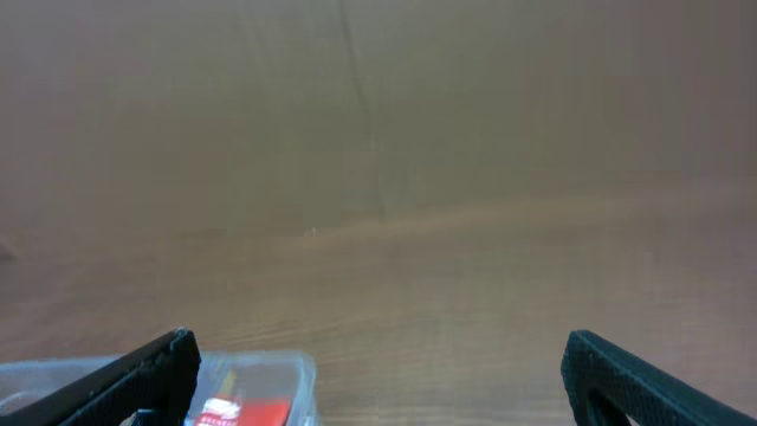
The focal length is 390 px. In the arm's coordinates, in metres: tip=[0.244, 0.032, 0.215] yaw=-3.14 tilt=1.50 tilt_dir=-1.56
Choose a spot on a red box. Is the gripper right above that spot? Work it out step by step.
Red box: at (243, 406)
Going straight down, the gripper lands: below the picture
Error right in the picture ≈ -0.131 m
Error up in the picture ≈ 0.110 m
Picture right, in the arm's axes = (cos(yaw), sin(yaw)) = (cos(-3.14), sin(-3.14)) = (-1.000, -0.002)
Picture up, in the arm's axes = (-sin(yaw), cos(yaw)) = (0.002, -1.000)
Move = error right × picture right + error up × picture up = -0.131 × (-1.000, -0.002) + 0.110 × (0.002, -1.000) = (0.131, -0.110) m
New position = tip + move = (0.244, 0.032) + (0.131, -0.110) = (0.375, -0.078) m
Length of the move = √(0.131² + (-0.110)²) = 0.171 m
Lined up (within 0.02 m)? 0.171 ≥ 0.02, so no
